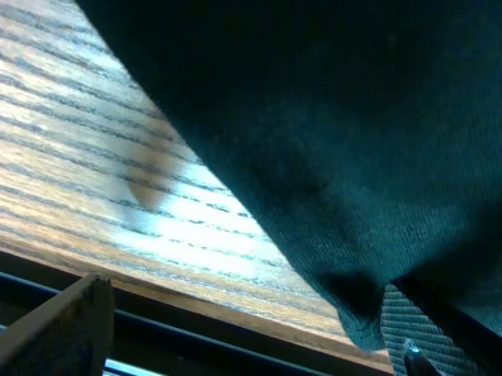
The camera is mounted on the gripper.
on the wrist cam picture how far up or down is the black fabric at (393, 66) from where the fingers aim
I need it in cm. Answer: Target offset 5.6cm up.
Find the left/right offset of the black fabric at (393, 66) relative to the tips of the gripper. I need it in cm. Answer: Estimate: 2.2cm right.
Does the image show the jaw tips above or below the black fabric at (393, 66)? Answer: The jaw tips appear below the black fabric at (393, 66) in the image.
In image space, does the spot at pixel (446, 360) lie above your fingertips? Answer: No.
